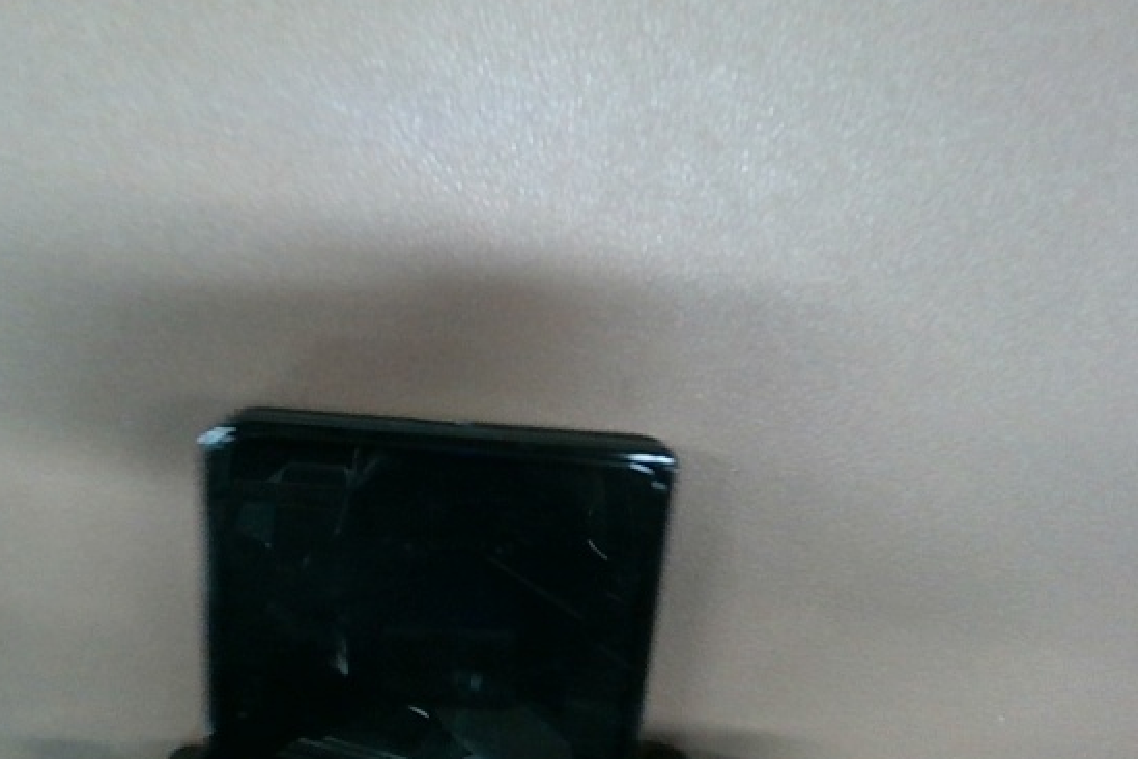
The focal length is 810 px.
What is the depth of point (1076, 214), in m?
0.116
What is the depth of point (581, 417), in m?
0.124
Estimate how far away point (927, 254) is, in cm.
11.7
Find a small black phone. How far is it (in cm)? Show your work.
Position in the image: (430, 592)
Endpoints: (210, 682), (643, 682)
Span in the image = 643 - 210 = 433 px
Physical span ≈ 6.8 cm
Depth = focal length × physical span / span in the image = 810 × 6.8 / 433 = 12.7 cm
